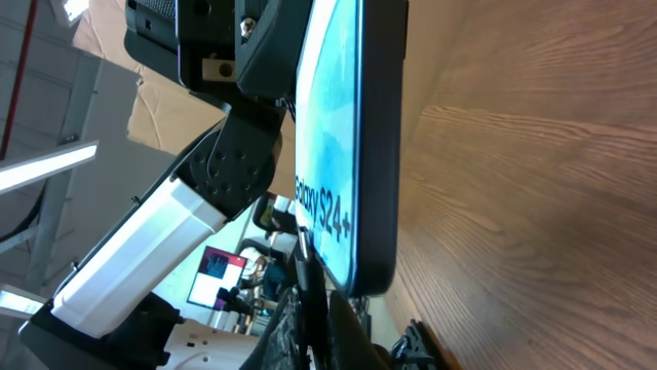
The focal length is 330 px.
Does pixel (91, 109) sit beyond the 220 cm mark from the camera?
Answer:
yes
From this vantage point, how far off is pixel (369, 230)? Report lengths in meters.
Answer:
0.053
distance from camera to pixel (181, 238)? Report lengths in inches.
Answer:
11.0
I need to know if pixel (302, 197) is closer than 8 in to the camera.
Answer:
yes
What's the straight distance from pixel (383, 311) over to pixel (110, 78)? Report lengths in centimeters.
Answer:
394.0
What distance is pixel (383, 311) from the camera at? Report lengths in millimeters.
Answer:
692
